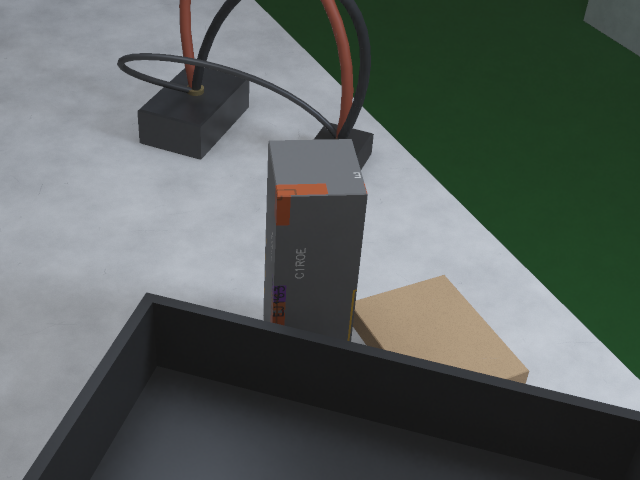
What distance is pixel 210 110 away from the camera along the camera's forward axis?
100.9 cm

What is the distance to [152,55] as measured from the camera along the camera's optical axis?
943mm

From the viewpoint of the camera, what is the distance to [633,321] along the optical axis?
6.572 feet

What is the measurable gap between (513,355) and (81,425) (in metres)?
0.359

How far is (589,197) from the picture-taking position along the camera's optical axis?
237.0 cm

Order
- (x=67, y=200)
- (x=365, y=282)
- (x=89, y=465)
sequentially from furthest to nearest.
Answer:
(x=67, y=200) → (x=365, y=282) → (x=89, y=465)

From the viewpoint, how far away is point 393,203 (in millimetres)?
969

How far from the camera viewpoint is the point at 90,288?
83.6cm

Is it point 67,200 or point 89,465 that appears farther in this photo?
point 67,200

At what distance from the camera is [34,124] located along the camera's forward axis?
1.049 meters

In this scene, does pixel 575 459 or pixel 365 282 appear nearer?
pixel 575 459

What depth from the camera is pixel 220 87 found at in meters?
1.050

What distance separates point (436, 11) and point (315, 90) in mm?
2205

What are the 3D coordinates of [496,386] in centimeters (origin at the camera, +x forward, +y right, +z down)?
(66.9, 13.0, 10.8)

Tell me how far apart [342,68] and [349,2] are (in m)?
0.128

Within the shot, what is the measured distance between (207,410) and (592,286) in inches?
60.57

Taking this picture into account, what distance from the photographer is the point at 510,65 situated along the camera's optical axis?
9.618 ft

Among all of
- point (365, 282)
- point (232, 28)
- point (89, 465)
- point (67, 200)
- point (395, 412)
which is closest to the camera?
point (89, 465)

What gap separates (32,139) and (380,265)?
42.9 cm

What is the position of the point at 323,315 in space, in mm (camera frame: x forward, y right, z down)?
(726, 3, 60)

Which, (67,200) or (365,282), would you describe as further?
(67,200)

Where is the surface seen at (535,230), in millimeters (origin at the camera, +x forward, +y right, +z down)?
(2244, 532, -23)

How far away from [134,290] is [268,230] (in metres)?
0.176
